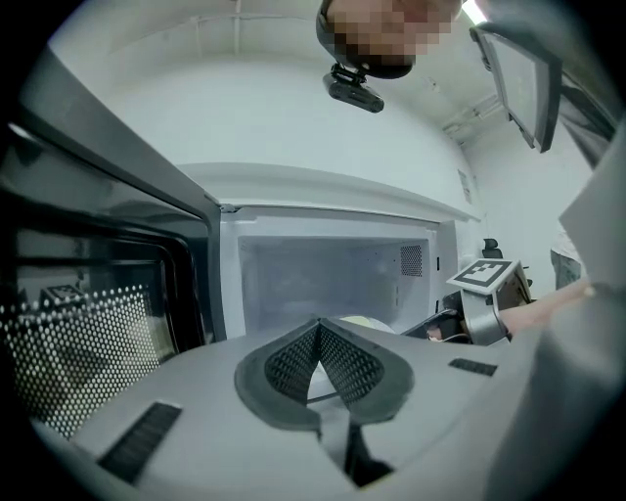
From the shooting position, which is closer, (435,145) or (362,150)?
(362,150)

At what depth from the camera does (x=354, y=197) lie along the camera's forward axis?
107.3 centimetres

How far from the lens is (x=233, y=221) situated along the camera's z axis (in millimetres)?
130

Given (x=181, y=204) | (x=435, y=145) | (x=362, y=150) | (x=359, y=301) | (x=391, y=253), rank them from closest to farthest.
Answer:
1. (x=181, y=204)
2. (x=391, y=253)
3. (x=359, y=301)
4. (x=362, y=150)
5. (x=435, y=145)

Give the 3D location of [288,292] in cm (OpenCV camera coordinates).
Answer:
(-7.5, 12.3, 40.1)

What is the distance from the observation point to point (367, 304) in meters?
0.369

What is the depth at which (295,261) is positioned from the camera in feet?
1.347

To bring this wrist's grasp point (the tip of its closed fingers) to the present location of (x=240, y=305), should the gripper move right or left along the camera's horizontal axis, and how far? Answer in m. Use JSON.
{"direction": "left", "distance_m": 0.084}

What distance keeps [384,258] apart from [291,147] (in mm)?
863

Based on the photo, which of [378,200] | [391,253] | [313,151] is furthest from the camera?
[378,200]

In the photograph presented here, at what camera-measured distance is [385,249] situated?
1.009 ft

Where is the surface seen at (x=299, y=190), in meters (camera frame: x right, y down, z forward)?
(-0.101, -0.392, 0.949)

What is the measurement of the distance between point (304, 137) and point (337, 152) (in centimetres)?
24.2

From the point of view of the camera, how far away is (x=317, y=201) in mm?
980

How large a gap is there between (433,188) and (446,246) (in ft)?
5.094

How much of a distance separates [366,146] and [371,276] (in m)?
1.095

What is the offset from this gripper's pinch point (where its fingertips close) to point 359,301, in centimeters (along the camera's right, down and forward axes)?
(12.1, 10.2, 29.4)

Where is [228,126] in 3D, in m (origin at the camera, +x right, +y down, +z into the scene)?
(-0.538, -0.760, 0.683)

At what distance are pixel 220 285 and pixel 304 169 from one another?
2.838ft

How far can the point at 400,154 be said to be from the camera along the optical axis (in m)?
1.100

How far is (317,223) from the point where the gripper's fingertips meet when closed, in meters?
0.092

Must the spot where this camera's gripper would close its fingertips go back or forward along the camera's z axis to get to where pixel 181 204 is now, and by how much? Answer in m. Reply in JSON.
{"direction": "back", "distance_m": 0.047}

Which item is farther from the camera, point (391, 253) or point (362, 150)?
point (362, 150)

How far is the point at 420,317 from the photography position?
0.220 meters

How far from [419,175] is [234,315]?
1673 mm

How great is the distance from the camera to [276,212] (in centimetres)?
14.2

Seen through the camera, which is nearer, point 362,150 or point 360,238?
point 360,238
